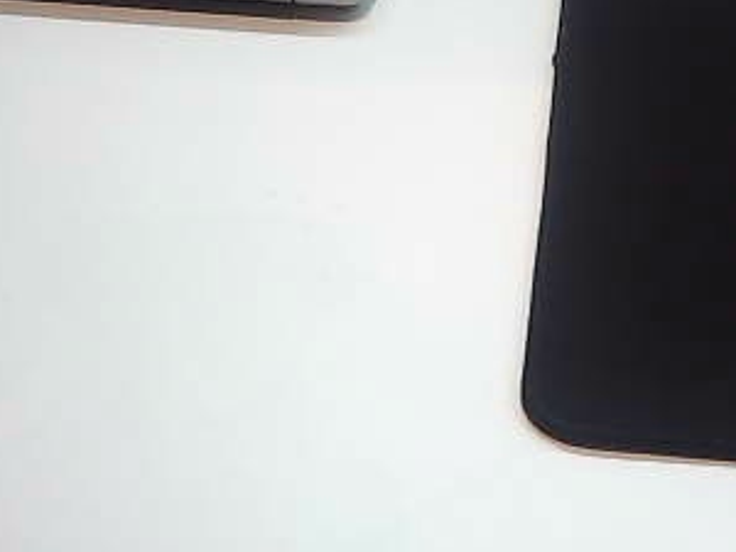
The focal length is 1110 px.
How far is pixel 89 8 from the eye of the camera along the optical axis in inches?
16.91

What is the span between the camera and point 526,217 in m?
0.32

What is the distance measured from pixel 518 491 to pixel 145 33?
24.3cm

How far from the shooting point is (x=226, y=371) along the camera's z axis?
0.28 meters

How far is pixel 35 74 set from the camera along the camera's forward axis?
39.4cm

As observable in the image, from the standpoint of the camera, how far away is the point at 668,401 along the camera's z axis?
0.851ft

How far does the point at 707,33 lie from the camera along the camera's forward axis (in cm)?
38.6

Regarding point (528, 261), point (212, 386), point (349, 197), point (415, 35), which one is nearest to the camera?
point (212, 386)

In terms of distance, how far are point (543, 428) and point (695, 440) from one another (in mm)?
35

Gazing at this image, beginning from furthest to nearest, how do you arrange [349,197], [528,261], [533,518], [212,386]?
[349,197] → [528,261] → [212,386] → [533,518]

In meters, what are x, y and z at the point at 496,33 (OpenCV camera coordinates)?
(0.047, -0.089, 0.401)

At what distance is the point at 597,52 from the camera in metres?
0.38

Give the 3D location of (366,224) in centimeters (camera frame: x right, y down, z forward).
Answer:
(0.0, -1.5, 32.1)

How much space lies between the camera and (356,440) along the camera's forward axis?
26.1cm

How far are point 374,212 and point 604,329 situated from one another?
3.20 inches

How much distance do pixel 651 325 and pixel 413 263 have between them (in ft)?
0.22

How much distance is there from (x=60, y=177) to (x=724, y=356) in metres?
0.20

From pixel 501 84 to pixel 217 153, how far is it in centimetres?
9.8

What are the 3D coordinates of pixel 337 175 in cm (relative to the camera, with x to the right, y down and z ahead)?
(-0.9, -3.1, 34.0)

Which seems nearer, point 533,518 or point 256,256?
point 533,518

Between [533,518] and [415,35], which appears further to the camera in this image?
[415,35]

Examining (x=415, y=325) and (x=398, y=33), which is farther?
(x=398, y=33)

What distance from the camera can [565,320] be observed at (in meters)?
0.28
